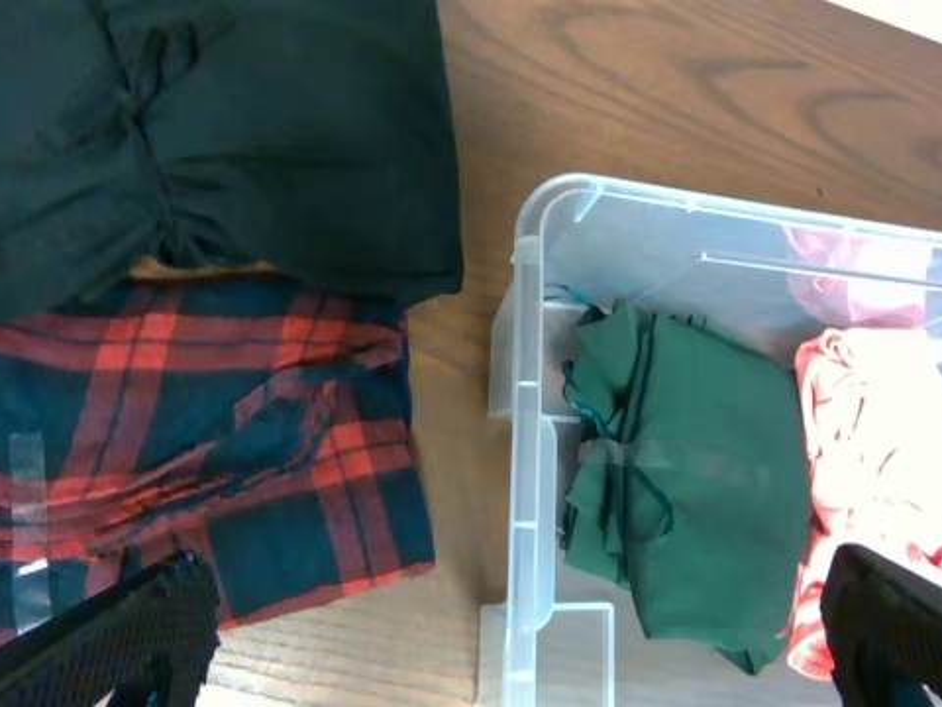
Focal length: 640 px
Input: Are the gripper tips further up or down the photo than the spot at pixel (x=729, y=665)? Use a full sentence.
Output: The gripper tips are further up in the photo.
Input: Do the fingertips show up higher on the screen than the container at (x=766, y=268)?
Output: No.
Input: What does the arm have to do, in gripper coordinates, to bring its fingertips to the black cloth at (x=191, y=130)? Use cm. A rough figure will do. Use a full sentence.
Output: The TCP reaches the black cloth at (x=191, y=130) after a tool-frame translation of 15 cm to the left, 4 cm up and 25 cm forward.
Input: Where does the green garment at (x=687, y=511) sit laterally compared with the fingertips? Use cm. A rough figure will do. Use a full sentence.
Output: Centering the tool tip on the green garment at (x=687, y=511) calls for a sideways translation of 9 cm to the right.
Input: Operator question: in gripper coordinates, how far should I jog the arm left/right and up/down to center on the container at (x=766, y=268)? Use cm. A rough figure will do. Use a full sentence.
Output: In the gripper frame, pointing the fingers straight at the container at (x=766, y=268) calls for a shift of 13 cm to the right and 3 cm down.
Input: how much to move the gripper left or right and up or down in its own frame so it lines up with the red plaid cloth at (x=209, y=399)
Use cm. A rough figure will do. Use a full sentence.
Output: To center the red plaid cloth at (x=209, y=399) on the tool axis, the gripper moves 14 cm to the left and 8 cm down.
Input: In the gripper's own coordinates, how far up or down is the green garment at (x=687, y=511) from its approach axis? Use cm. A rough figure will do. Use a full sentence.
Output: The gripper's vertical error to the green garment at (x=687, y=511), expressed in its own frame, is 14 cm down.
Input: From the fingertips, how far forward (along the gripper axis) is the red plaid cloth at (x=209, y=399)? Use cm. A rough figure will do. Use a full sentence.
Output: Along where the gripper points, the separation between its tips and the red plaid cloth at (x=209, y=399) is 19 cm.
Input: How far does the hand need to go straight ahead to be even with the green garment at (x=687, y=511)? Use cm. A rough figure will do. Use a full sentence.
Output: Along where the gripper points, the separation between its tips and the green garment at (x=687, y=511) is 18 cm.
